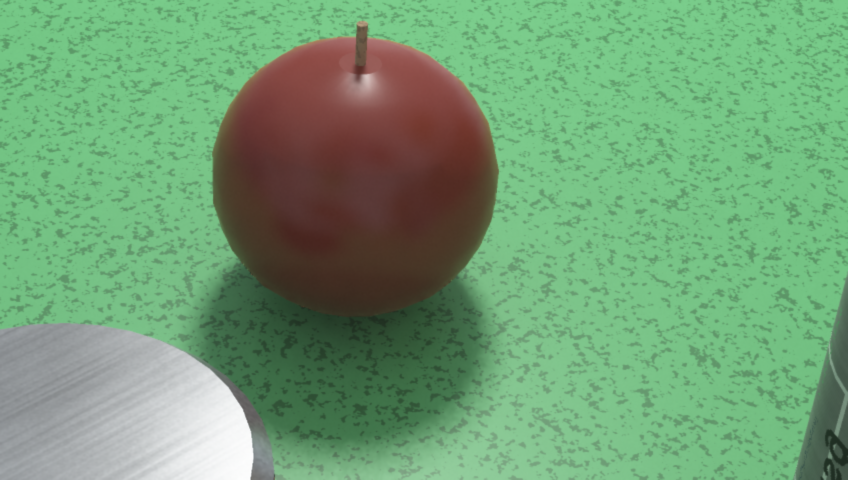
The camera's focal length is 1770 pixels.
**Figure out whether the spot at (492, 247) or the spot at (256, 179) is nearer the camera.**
spot at (256, 179)

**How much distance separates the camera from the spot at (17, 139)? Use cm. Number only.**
47.1

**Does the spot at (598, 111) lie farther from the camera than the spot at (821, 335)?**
yes

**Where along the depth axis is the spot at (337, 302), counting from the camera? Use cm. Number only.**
39.8

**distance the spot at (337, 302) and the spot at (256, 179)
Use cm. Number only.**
3.4

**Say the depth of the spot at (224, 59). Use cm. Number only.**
50.9

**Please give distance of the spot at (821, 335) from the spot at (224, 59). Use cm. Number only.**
19.0

